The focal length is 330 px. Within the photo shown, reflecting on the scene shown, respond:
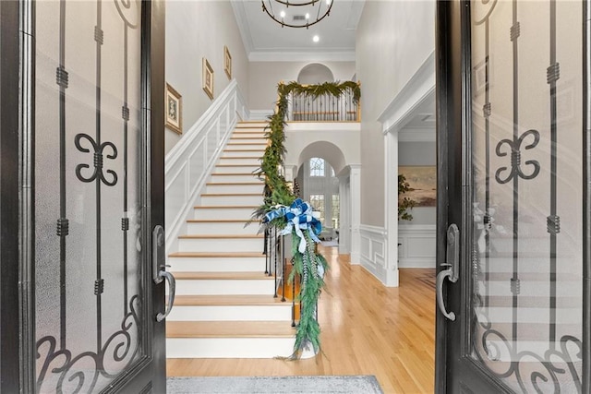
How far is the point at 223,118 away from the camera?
6641 millimetres

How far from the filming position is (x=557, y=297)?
0.83 m

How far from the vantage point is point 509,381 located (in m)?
0.99

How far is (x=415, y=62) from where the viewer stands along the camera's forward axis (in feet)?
12.8

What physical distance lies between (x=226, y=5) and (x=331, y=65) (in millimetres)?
3932

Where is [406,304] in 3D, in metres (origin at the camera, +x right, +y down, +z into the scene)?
(1.45, 1.39, 4.24)

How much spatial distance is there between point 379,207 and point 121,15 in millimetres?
5067

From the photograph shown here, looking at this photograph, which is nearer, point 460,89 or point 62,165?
point 62,165

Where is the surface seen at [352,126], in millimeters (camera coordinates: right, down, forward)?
(1298, -1604, 7445)

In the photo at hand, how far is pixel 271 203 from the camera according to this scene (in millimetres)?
2861

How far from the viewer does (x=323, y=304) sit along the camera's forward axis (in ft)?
13.9

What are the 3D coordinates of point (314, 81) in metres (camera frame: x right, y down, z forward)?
(0.66, -4.01, 11.31)

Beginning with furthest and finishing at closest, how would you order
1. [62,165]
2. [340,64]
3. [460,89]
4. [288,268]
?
[340,64]
[288,268]
[460,89]
[62,165]

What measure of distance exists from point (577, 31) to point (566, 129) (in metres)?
0.22

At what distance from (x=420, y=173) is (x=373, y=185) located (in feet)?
6.01

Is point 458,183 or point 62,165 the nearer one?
point 62,165

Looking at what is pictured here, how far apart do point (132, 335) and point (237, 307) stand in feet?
5.83

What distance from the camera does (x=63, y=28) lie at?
2.94ft

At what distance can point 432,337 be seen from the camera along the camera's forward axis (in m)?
3.10

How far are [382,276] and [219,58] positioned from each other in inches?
205

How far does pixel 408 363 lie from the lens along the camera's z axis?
2.59 meters

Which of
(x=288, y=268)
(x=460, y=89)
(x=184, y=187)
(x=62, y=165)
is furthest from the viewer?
(x=288, y=268)
